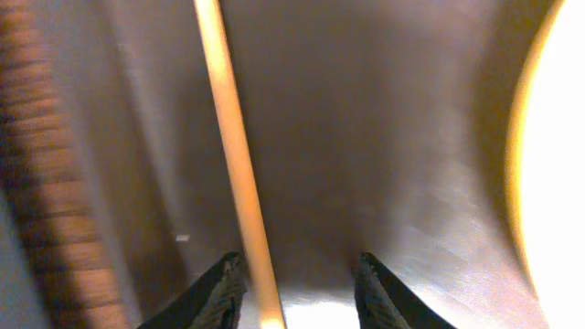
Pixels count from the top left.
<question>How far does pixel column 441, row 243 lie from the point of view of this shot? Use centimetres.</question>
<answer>9.3 centimetres.</answer>
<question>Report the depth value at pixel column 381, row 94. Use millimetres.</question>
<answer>89 millimetres.</answer>
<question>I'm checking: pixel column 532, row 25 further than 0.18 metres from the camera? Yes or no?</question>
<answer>No.</answer>
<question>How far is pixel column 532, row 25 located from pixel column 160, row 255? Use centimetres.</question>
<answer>13.3 centimetres.</answer>
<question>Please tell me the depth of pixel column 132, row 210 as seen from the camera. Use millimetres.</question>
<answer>96 millimetres.</answer>
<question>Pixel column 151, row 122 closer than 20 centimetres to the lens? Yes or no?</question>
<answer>Yes.</answer>
